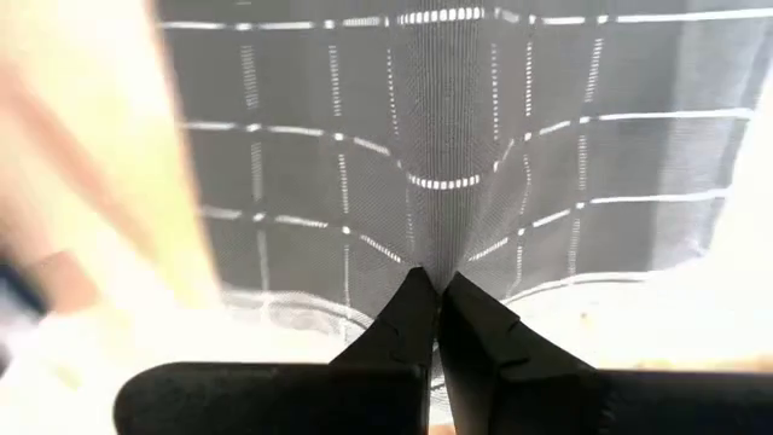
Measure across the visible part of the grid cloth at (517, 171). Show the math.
True size ≈ 23.3 cm
Edges: (196, 171), (731, 171)
Size in the image = 731 - 196 = 535 px
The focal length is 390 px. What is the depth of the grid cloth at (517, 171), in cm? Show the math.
Distance from the camera = focal length * true size / size in the image = 390 * 23.3 / 535 = 17.0 cm
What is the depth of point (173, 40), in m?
0.149
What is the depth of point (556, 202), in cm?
17.3
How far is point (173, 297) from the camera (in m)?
0.209
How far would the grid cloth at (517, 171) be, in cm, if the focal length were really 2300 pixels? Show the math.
Distance from the camera = focal length * true size / size in the image = 2300 * 23.3 / 535 = 100.2 cm
